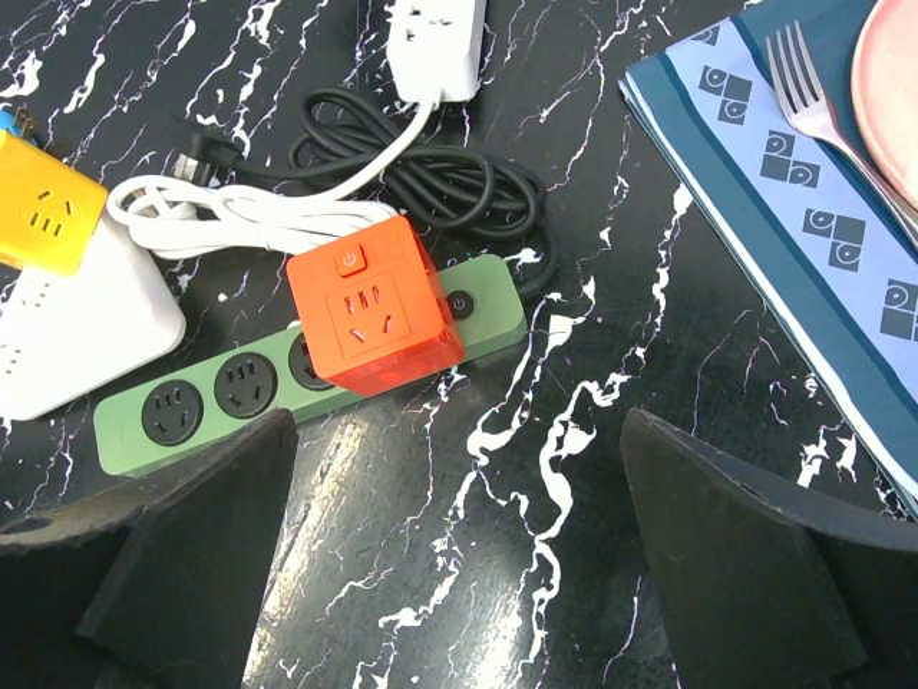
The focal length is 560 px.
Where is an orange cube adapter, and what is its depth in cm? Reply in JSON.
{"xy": [377, 323], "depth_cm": 23.8}
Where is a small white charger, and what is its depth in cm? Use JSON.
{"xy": [435, 35], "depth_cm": 32.1}
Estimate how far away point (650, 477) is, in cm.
12.7
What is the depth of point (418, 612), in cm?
29.5
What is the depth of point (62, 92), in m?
0.411
